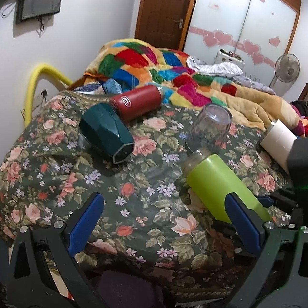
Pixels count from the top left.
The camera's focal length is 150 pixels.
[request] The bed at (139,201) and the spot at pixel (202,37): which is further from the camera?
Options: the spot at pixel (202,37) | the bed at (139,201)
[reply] the spot at pixel (202,37)
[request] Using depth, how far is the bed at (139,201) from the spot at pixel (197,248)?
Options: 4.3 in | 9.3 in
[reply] 4.3 in
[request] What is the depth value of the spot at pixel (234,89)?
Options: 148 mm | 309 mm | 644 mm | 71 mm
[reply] 644 mm
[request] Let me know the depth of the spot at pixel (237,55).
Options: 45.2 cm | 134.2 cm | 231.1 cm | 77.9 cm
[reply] 134.2 cm
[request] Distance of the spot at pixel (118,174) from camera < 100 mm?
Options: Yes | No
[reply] No
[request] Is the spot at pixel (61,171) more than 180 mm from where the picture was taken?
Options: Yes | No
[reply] Yes
